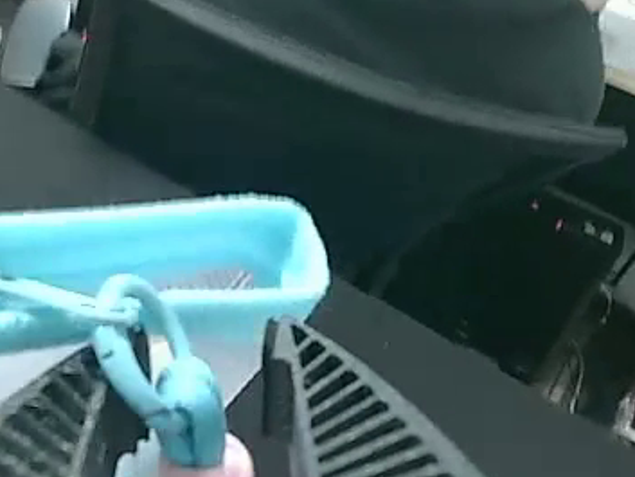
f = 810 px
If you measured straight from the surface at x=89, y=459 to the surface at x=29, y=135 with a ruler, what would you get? around 48.1 cm
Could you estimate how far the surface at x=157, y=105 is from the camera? around 64.6 cm
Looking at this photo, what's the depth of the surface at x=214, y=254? around 14.8 cm
